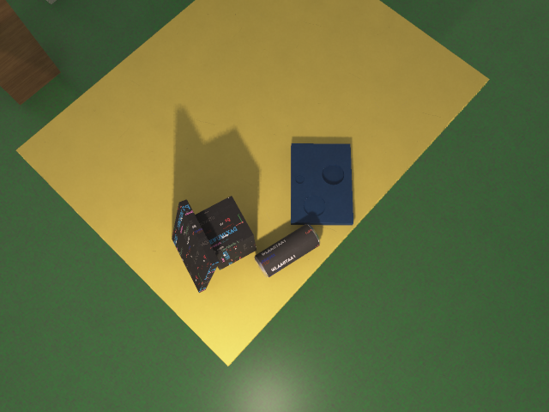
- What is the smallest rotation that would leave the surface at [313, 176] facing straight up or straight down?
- 0°
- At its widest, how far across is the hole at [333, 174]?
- 5 cm
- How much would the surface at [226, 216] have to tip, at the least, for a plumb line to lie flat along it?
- 90°
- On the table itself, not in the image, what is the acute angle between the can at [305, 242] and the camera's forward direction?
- 58°
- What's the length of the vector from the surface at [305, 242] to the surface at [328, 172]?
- 18 cm
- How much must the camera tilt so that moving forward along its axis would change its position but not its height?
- 72°
